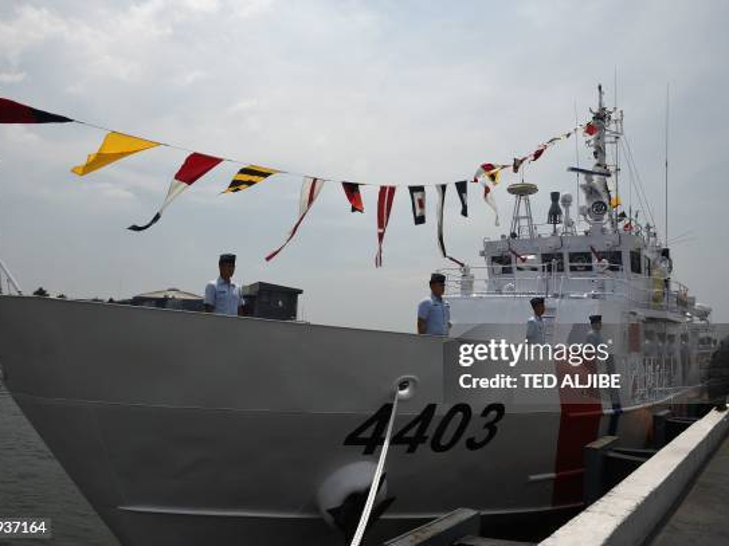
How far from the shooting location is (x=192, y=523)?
15.0ft

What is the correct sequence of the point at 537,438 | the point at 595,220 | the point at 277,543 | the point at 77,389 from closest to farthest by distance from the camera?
1. the point at 77,389
2. the point at 277,543
3. the point at 537,438
4. the point at 595,220

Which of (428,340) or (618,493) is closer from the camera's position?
(618,493)

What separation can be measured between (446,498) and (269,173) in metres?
3.82

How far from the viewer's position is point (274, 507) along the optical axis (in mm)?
4757

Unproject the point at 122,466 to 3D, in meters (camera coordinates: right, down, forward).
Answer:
(-1.85, 1.48, 4.28)

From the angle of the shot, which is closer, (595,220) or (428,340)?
(428,340)

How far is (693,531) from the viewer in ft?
13.6

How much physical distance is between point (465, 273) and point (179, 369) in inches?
232

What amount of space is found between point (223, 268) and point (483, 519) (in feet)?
12.8

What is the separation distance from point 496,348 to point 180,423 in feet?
10.5

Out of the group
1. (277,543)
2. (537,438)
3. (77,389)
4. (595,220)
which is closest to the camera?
(77,389)

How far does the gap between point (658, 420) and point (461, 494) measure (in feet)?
16.6

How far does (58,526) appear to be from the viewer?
8.60m

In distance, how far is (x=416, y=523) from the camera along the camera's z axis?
550 centimetres

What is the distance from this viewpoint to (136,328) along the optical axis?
406cm

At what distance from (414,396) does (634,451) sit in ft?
10.9

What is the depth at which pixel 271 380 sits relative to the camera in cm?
446

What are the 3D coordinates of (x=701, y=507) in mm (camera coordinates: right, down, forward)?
(2886, 2012, 4752)

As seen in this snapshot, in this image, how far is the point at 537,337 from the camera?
654 cm

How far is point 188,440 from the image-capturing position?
4.30m

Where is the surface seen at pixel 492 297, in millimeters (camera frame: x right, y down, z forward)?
(1997, 379, 8710)

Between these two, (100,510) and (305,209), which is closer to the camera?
(100,510)
